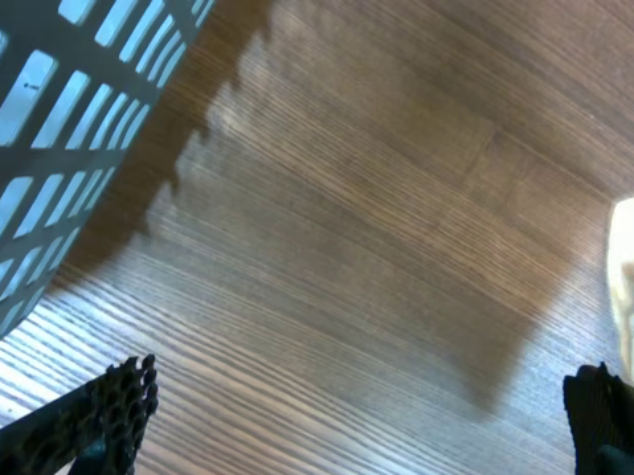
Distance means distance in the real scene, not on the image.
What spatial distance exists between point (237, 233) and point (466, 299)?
169mm

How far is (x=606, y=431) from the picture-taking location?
76 millimetres

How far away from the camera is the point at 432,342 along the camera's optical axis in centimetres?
30.9

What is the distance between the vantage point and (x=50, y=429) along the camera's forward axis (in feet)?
0.235

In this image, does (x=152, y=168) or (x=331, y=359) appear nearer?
(x=152, y=168)

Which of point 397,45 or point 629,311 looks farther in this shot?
point 629,311

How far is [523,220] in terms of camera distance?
0.301 metres

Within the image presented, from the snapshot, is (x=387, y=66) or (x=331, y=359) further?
(x=331, y=359)

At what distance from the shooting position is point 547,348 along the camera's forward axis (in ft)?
1.039

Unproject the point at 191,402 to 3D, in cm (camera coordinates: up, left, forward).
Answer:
(-11.3, 8.5, 30.2)

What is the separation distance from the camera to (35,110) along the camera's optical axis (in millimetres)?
125

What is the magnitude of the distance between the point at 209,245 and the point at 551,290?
0.823ft

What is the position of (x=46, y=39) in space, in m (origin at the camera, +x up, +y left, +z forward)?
(0.047, 0.064, 0.108)

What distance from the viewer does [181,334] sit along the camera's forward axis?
0.967 ft

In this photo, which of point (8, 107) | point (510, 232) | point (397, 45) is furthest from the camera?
point (510, 232)

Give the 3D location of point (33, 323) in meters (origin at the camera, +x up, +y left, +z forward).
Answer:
(-0.055, 0.178, 0.288)

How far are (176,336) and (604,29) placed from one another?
0.367 m

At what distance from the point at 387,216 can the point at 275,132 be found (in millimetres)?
92

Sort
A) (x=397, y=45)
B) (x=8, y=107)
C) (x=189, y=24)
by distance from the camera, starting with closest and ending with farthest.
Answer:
(x=8, y=107) < (x=189, y=24) < (x=397, y=45)

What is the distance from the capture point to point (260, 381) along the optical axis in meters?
0.303

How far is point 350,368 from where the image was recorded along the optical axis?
0.307 meters

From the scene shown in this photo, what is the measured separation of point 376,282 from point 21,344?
0.761 ft

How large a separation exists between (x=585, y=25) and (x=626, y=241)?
16.1 cm
